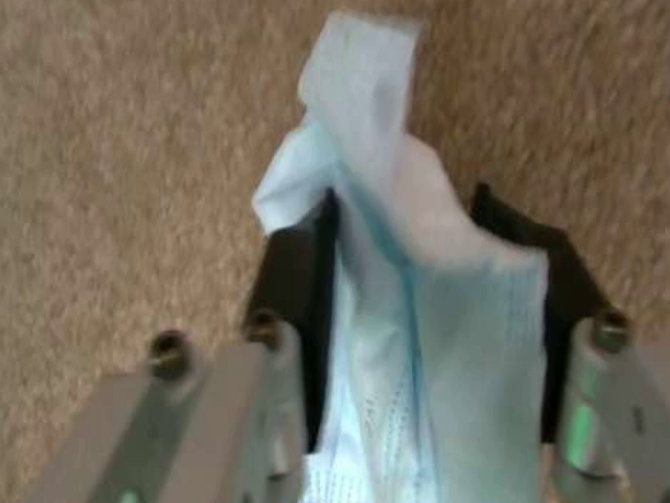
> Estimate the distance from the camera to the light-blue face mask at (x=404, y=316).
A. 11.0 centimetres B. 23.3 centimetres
A. 11.0 centimetres
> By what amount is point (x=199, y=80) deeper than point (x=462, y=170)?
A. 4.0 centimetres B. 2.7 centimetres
B. 2.7 centimetres
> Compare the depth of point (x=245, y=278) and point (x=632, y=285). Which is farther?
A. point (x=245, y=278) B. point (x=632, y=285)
A. point (x=245, y=278)
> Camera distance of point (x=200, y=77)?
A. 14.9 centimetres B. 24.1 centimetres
A. 14.9 centimetres
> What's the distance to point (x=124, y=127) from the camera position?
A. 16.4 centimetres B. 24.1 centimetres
A. 16.4 centimetres
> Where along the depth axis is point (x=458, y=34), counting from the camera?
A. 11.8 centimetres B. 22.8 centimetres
A. 11.8 centimetres
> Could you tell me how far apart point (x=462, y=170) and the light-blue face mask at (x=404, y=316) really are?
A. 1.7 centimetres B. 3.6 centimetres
B. 3.6 centimetres
